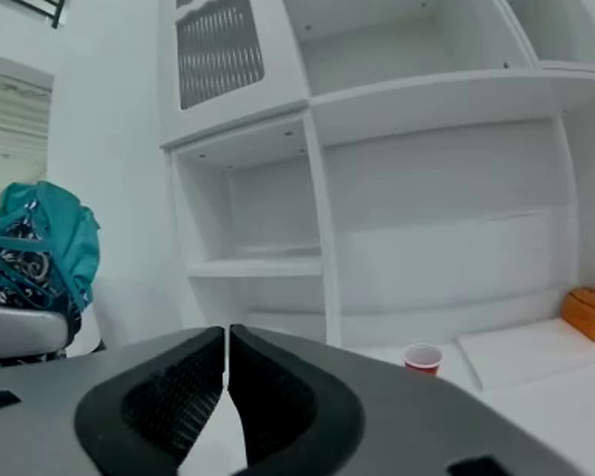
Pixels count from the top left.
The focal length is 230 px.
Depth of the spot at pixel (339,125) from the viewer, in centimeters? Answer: 47.9 centimeters from the camera.
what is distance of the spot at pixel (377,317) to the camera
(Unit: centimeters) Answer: The camera is 63.7 centimeters from the spot at pixel (377,317).
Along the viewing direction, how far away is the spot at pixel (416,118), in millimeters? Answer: I'd estimate 489 millimeters.
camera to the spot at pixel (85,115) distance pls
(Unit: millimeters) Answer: About 827 millimeters from the camera.
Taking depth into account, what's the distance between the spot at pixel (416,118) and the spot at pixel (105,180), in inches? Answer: Roughly 47.0 inches in a straight line.
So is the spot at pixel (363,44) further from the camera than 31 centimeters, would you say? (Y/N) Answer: Y
